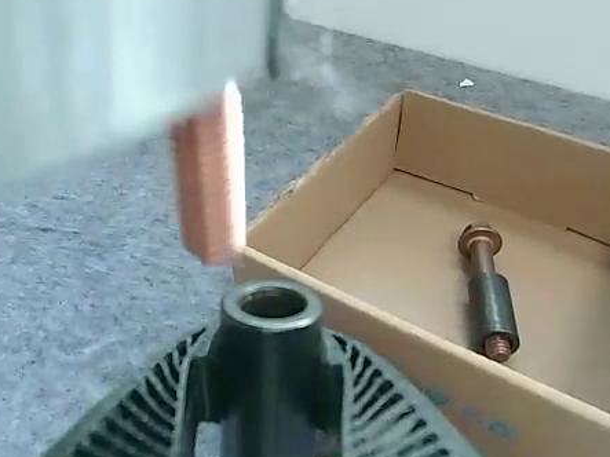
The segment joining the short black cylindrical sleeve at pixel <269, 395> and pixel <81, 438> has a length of 3.5 centimeters.
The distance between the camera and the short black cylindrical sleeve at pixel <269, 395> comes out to 11.3 centimeters.
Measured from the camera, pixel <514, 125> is 31.1 centimeters away.
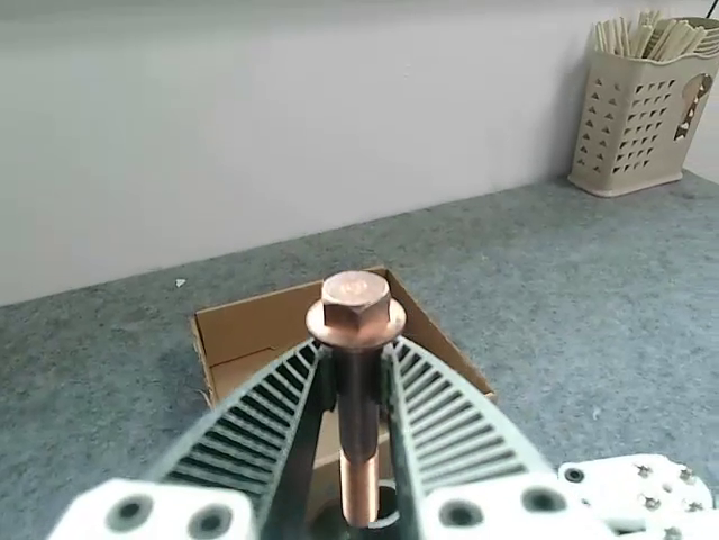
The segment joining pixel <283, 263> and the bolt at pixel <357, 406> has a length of 39.0 centimeters.
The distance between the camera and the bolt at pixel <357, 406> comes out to 12.4 centimeters.
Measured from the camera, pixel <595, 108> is 59.7 centimeters away.
